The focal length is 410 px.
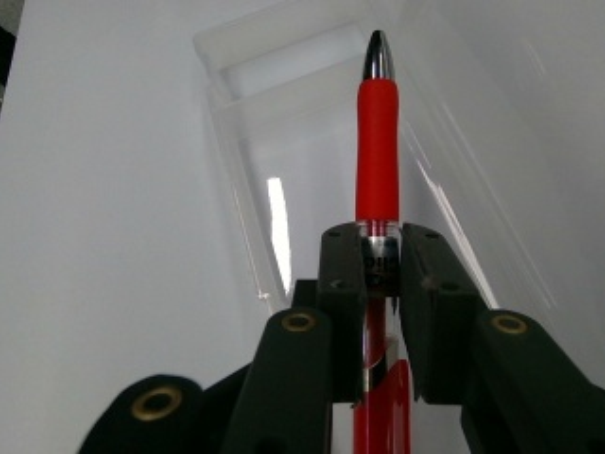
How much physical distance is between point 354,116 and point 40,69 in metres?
0.167

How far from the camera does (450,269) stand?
0.245ft

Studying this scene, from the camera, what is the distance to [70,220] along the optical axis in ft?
0.579

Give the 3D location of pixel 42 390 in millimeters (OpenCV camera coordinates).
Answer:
(-89, 57, 149)

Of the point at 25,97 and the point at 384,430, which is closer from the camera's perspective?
the point at 384,430

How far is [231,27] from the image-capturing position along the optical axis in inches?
6.90

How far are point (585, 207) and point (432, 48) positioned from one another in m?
0.089

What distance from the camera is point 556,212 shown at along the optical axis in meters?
0.131

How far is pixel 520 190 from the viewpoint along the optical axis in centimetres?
13.7

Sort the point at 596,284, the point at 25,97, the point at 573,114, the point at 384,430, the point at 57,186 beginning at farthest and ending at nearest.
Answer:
the point at 25,97 > the point at 57,186 > the point at 573,114 > the point at 596,284 > the point at 384,430

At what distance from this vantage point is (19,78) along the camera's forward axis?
22.0 cm

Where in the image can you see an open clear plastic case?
[316,123]

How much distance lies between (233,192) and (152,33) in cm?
10.9

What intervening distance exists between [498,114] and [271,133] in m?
0.090

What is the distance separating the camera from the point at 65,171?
18.8 cm

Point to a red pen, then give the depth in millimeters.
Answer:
(377, 161), 94 millimeters

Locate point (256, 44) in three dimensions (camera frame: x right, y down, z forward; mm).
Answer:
(-20, -82, 186)

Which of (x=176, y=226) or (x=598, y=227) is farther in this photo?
(x=176, y=226)

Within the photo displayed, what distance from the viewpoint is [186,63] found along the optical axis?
19.9 centimetres
